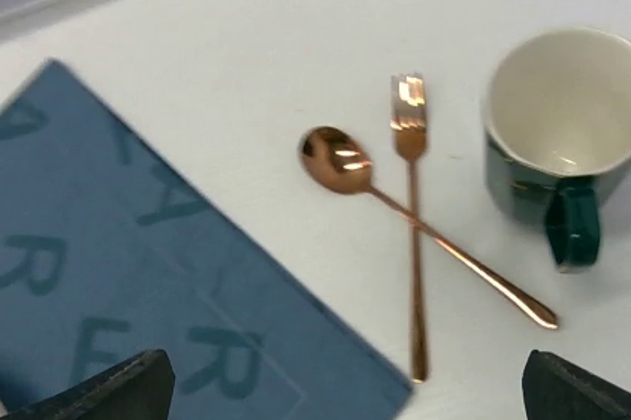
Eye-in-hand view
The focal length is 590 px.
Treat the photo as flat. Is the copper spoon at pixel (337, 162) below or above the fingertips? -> Above
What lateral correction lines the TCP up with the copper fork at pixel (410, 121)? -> 45 mm to the right
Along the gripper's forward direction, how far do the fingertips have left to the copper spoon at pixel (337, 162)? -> 241 mm
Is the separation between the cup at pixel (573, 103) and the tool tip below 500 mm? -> Yes
